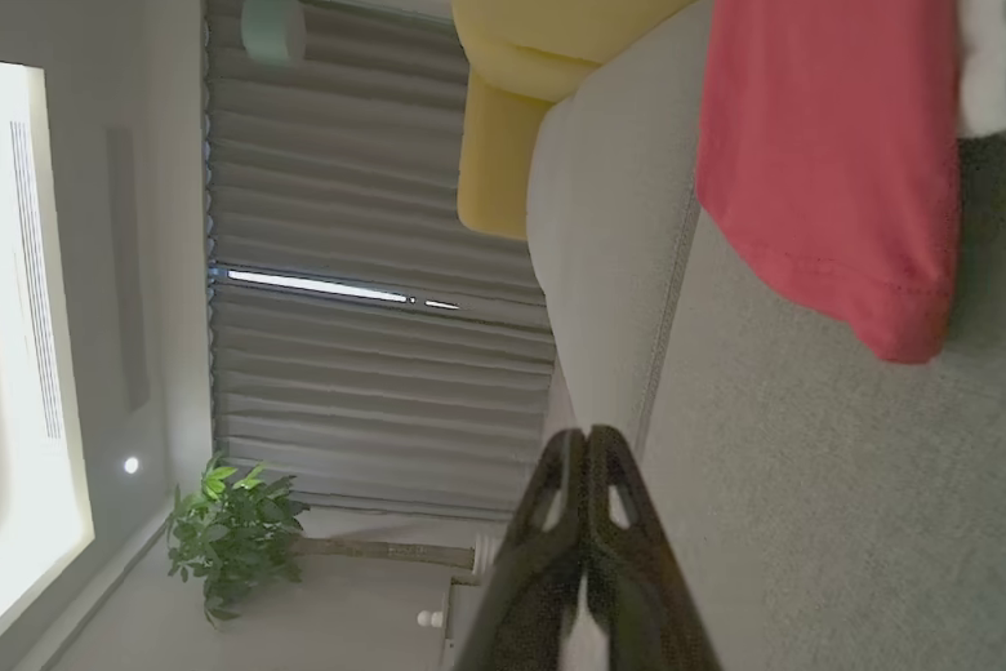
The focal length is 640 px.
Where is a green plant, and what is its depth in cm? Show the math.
Position in the image: (230, 533)
Edges: (169, 569), (291, 497)
Apparent size = sqrt((291 - 169)^2 + (569 - 497)^2) = 142 px
Real size ≈ 70.4 cm
Distance = focal length * real size / apparent size = 640 * 70.4 / 142 = 317.3 cm
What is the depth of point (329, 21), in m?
3.158
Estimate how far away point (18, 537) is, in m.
2.919
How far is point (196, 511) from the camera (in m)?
3.295
